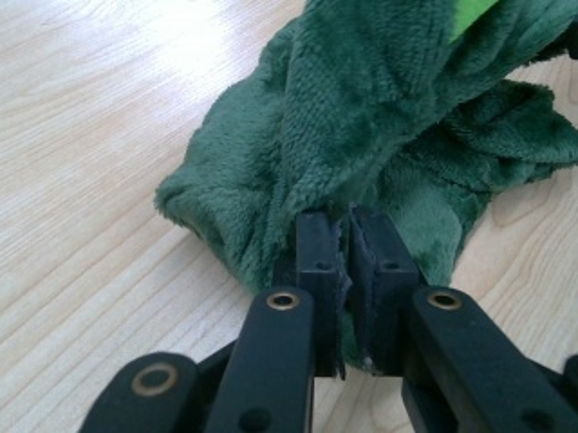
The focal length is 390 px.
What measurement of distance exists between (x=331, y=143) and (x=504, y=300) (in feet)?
0.344

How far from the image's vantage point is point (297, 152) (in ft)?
0.304

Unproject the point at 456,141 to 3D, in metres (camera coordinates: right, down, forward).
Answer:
(0.068, -0.030, 0.157)

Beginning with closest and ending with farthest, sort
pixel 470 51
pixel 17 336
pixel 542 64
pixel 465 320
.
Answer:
1. pixel 465 320
2. pixel 470 51
3. pixel 17 336
4. pixel 542 64

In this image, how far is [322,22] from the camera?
0.287 ft

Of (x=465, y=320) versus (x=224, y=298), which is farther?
(x=224, y=298)

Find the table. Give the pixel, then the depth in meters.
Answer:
[51,181], 0.182 meters

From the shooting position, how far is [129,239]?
0.167 m

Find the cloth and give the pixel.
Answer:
(367,127)

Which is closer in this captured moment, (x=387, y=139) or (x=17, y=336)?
(x=387, y=139)

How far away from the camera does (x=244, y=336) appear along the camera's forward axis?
0.207 feet

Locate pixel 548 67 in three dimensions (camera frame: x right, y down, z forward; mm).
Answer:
(148, -85, 218)

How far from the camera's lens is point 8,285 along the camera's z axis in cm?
15.6

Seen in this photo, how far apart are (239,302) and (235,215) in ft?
0.208

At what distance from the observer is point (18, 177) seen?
0.599 ft

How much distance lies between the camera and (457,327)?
0.208ft

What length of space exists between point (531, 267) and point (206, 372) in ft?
0.470

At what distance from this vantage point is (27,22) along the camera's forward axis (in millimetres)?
243

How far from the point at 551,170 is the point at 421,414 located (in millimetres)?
139
